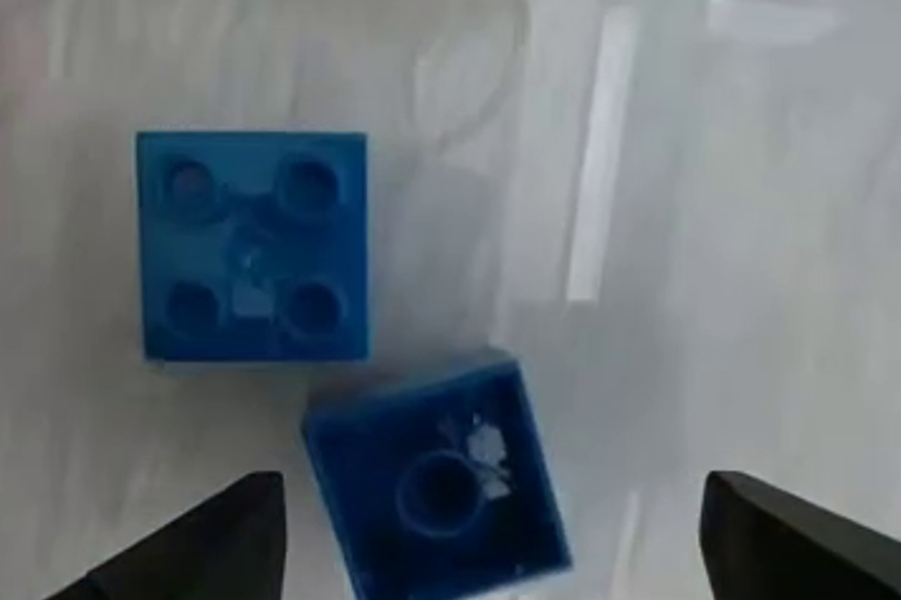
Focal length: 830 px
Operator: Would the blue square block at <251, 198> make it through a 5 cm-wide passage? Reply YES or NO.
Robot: YES
